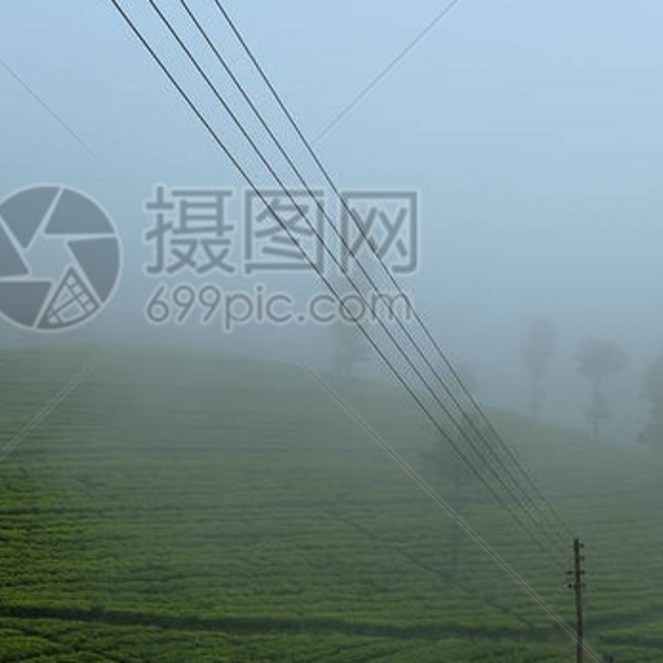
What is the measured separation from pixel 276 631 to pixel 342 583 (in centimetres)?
1085

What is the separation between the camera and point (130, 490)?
255 ft

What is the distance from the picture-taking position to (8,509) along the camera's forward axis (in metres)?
67.7

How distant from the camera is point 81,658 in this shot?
46.3m

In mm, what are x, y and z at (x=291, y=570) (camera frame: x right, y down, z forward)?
(-3142, 16157, 65929)

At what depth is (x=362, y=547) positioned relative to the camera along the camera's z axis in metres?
73.4

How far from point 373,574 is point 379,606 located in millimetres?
6683

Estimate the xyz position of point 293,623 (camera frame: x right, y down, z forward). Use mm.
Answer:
(-2578, 16800, 56274)

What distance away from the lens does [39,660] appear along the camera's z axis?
4513cm

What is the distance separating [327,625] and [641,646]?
62.3 feet

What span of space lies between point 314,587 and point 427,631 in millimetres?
8104

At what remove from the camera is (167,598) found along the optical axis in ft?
184

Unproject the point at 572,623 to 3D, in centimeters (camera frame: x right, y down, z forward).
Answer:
(1450, 1821, 6381)

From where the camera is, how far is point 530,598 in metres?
68.2

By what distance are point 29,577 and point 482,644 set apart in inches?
1045

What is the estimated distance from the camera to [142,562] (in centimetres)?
6178

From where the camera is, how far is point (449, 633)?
5942cm

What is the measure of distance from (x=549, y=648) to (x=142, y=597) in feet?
78.1
